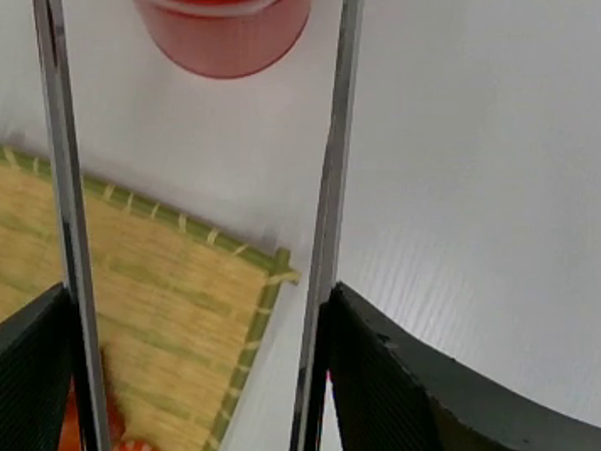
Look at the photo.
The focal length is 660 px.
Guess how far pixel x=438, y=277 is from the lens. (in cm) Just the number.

41.8

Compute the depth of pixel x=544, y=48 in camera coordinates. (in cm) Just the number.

42.1

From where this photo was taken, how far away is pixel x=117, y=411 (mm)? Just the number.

399

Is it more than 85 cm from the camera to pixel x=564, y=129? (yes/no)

no

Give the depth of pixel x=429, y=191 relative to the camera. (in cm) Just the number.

41.7

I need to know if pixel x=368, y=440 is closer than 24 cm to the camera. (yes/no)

yes

